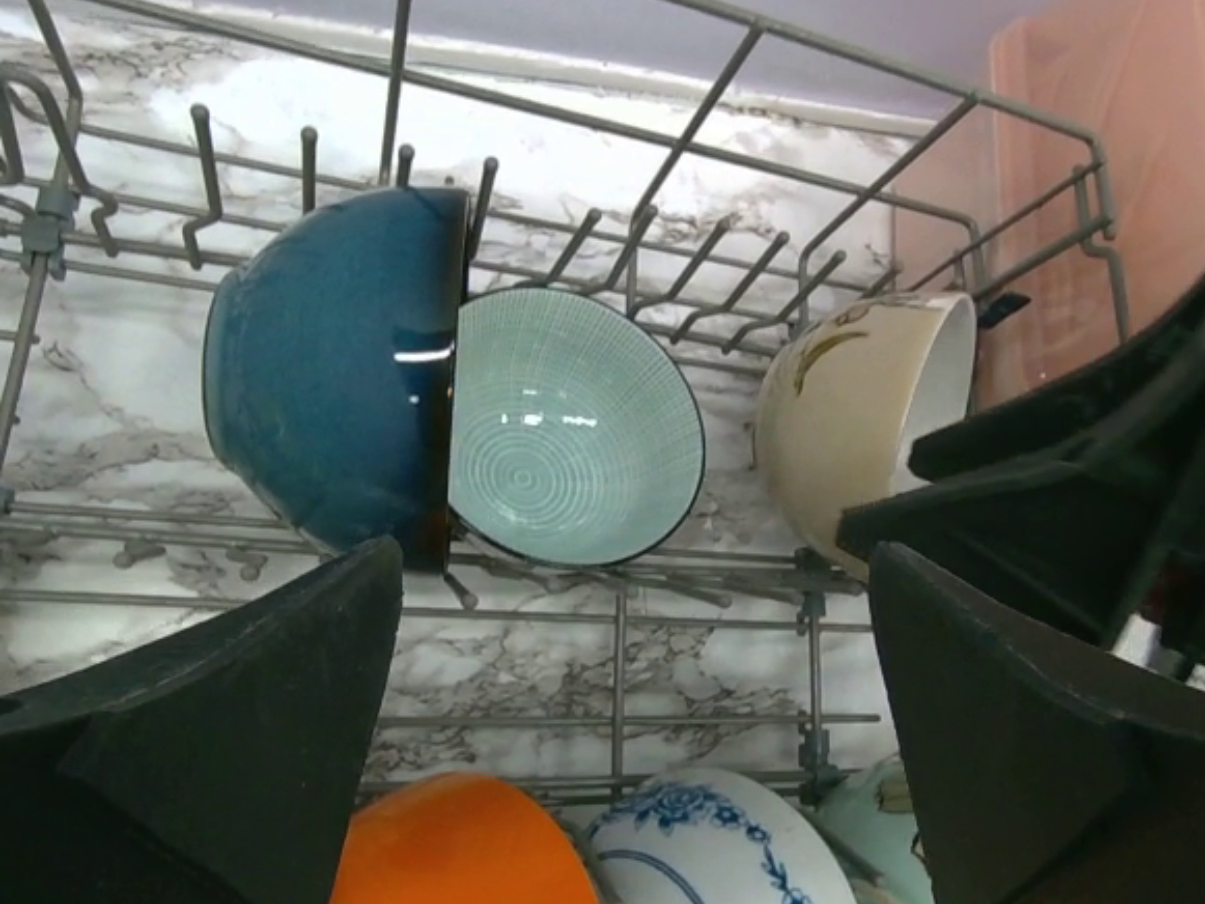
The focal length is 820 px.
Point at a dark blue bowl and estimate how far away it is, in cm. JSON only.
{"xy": [328, 345], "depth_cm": 20.7}
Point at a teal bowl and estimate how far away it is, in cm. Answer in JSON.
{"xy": [577, 436], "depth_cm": 33.6}
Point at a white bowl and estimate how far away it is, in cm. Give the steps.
Pixel: (708, 857)
Endpoints: (596, 856), (832, 856)
Size in pixels = 832 - 596 = 236 px
True size ≈ 7.3 cm
Depth = focal length · true size / size in pixels = 820 · 7.3 / 236 = 25.4 cm
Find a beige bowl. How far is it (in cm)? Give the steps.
Pixel: (878, 376)
Endpoints: (788, 521), (926, 295)
Size in pixels = √((926 - 788)² + (521 - 295)²) = 265 px
True size ≈ 9.5 cm
Depth = focal length · true size / size in pixels = 820 · 9.5 / 265 = 29.4 cm
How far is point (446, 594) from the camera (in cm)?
34.1
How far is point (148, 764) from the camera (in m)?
0.078
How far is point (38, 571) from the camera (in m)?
0.291
